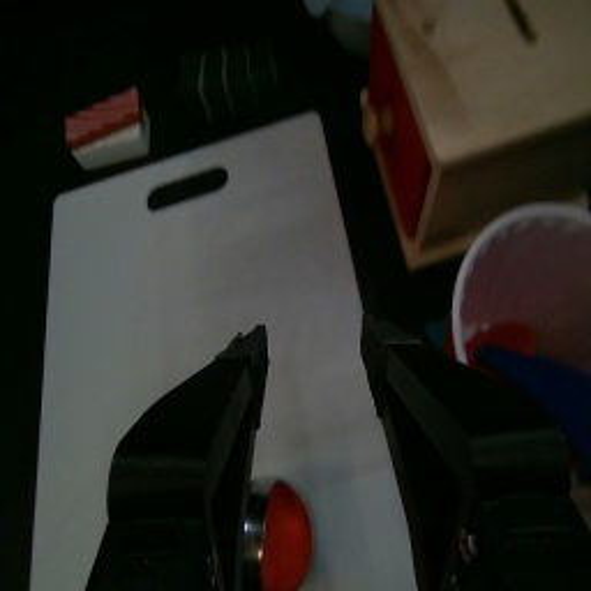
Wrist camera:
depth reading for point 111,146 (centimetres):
34.6
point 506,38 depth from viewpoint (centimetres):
20.3
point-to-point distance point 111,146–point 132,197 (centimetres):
4.5
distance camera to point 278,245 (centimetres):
30.2
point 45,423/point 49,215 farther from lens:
point 49,215
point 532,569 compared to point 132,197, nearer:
point 532,569
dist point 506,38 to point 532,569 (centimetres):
21.8
